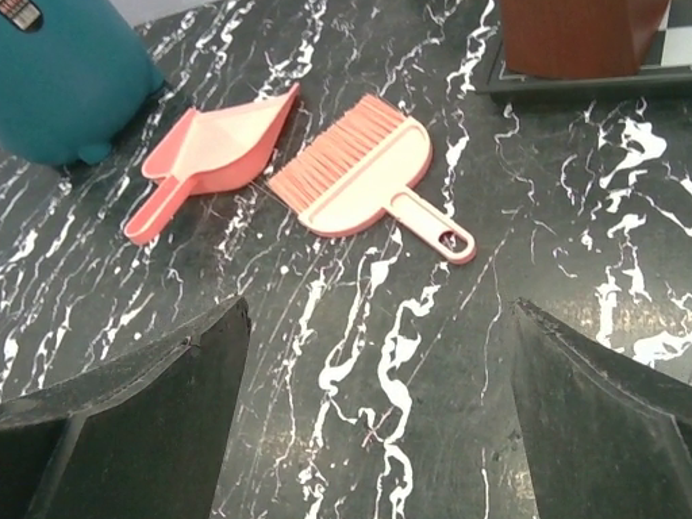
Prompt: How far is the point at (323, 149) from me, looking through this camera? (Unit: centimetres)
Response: About 44.7 centimetres

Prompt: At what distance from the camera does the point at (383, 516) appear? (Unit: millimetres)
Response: About 276 millimetres

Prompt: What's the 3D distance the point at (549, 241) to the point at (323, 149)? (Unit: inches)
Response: About 8.3 inches

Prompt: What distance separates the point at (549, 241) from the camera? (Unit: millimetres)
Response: About 315 millimetres

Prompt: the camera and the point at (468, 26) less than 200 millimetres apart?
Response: No

